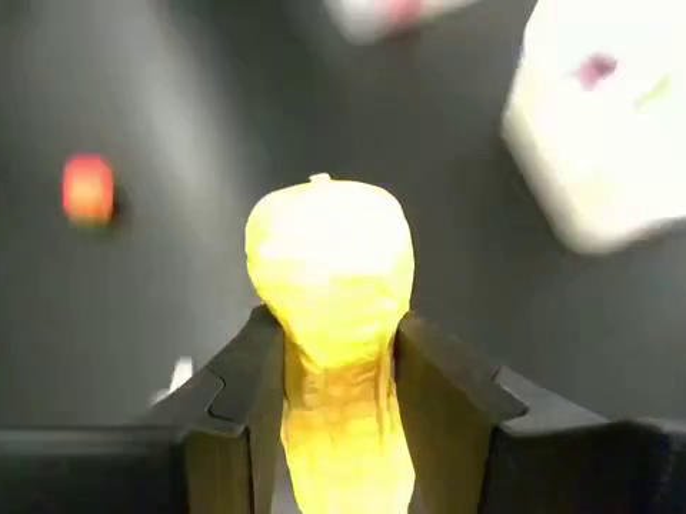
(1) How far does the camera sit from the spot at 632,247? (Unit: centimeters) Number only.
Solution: 30.4
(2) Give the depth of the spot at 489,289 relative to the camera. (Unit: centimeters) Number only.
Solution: 29.6
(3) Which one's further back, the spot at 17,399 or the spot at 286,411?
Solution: spot at 17,399
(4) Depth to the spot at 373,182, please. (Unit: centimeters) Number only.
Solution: 31.9
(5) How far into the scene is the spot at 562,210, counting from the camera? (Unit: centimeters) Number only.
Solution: 31.0
